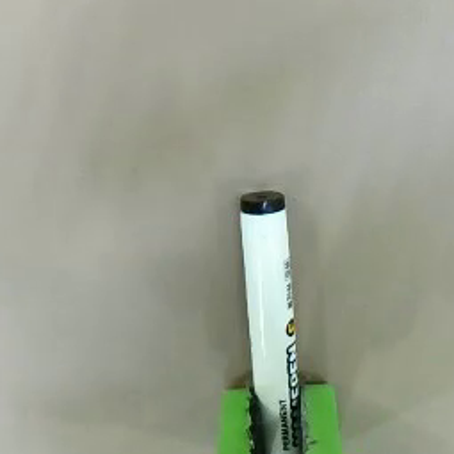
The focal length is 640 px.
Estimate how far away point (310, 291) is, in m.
0.148
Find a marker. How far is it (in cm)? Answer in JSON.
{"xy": [278, 389], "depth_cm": 14.2}
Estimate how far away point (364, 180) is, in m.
0.140
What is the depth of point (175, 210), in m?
0.144
